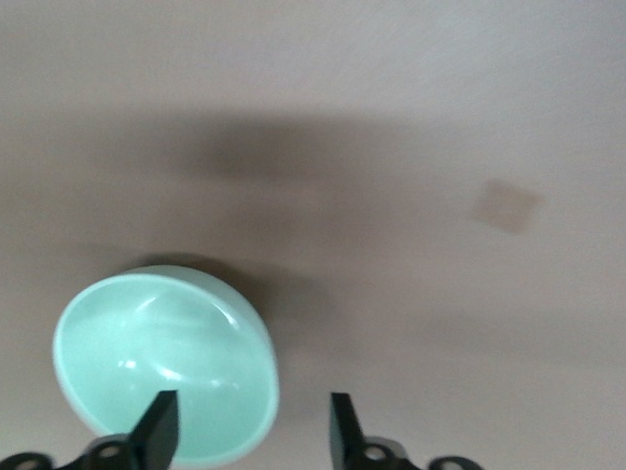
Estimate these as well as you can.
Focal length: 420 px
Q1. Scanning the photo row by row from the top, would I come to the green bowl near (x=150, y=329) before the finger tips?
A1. Yes.

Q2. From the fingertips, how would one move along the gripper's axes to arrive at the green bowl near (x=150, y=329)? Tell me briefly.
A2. Estimate: 7.7 centimeters left, 0.0 centimeters up and 11.6 centimeters forward.

